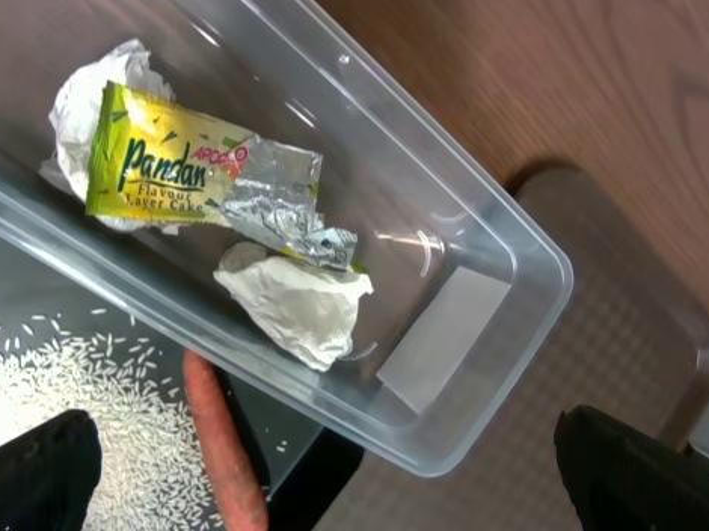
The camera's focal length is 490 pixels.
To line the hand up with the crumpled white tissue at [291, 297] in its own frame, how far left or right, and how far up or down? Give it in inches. The gripper should go 0.7 in left and 2.4 in down.
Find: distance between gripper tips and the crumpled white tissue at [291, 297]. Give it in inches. 6.6 in from the fingertips.
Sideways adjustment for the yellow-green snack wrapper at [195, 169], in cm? 6.1 cm left, more or less.
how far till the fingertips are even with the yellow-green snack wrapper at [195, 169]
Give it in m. Close to 0.158 m.
